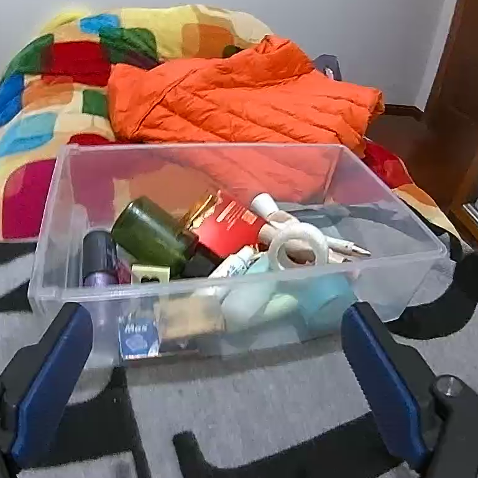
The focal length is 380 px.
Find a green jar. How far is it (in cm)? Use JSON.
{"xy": [147, 230], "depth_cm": 26.2}
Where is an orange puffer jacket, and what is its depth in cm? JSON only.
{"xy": [267, 92], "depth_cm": 64.9}
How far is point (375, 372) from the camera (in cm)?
8.6
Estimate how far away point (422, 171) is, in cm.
185.2
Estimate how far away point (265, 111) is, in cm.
60.1
